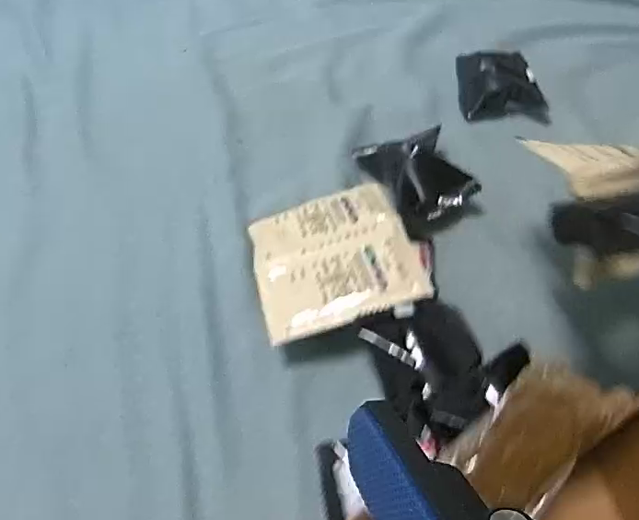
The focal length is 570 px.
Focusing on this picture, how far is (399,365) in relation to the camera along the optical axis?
25.1cm

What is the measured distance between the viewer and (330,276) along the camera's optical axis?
273 millimetres

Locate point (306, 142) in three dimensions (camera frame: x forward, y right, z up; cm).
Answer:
(36.2, -0.7, 7.5)

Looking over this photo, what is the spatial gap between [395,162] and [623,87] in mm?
243

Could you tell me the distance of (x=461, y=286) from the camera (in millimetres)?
298

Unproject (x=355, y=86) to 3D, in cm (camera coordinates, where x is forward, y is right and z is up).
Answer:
(39.8, 3.0, 12.3)

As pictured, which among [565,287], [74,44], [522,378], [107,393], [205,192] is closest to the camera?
[522,378]

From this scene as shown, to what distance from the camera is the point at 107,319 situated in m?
0.28

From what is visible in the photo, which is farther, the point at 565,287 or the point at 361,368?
the point at 565,287

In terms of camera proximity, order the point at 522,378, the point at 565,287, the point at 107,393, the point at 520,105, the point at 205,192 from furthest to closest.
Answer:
the point at 520,105, the point at 205,192, the point at 565,287, the point at 107,393, the point at 522,378

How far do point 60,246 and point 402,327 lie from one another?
0.669ft

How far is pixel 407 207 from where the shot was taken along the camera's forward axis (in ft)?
1.01

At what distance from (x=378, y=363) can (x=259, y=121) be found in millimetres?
195

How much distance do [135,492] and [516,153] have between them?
0.982 ft

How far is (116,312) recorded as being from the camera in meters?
0.29

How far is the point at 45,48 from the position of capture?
45.7 centimetres

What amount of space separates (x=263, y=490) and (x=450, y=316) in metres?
0.11

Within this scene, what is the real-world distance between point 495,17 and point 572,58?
78 mm

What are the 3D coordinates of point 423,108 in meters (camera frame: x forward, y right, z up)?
(0.382, 0.075, 0.102)

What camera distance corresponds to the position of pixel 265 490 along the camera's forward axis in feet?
0.77

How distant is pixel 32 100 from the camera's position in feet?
1.33

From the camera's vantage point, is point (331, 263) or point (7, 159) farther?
point (7, 159)

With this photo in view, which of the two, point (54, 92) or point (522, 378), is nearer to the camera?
point (522, 378)
